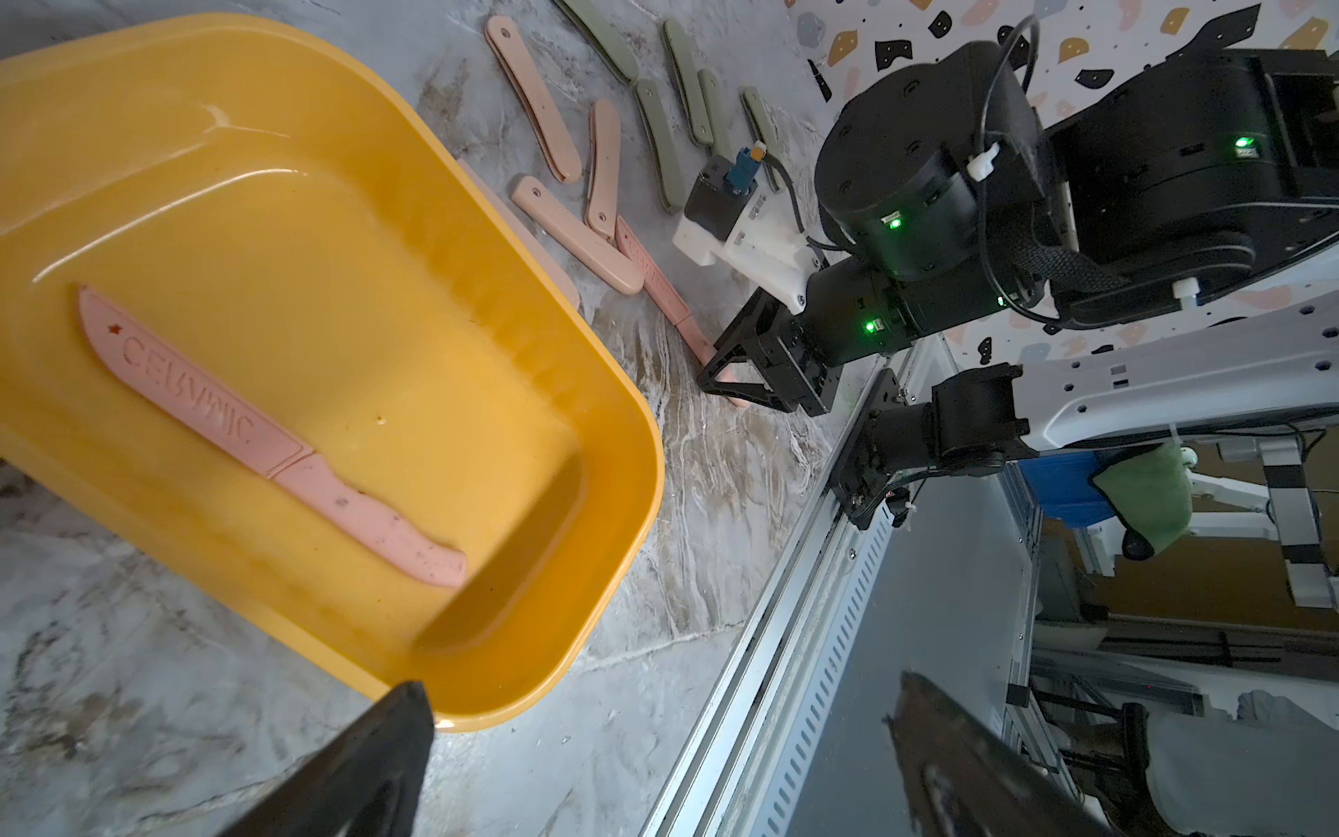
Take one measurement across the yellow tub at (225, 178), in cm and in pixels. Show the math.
Actual size ≈ 16.7 cm
Edges: (157, 557), (434, 136)
Size in pixels = √((434 − 157)² + (557 − 136)²) = 504 px
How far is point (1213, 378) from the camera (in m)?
0.32
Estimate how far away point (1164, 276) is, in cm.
18.6
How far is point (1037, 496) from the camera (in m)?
0.91
